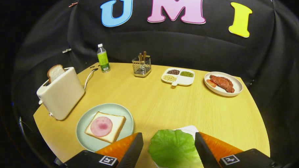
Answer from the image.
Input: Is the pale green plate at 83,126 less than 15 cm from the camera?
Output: no
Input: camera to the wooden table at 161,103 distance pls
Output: Approximately 38 cm.
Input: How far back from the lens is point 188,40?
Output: The camera is 58 cm from point 188,40.
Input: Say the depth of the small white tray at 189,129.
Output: It's 25 cm away.
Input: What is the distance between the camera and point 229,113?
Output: About 28 cm.
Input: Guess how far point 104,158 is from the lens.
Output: Maybe 7 cm.
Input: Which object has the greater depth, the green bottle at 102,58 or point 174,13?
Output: The green bottle at 102,58, by depth.
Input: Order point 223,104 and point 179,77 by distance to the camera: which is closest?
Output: Point 223,104.
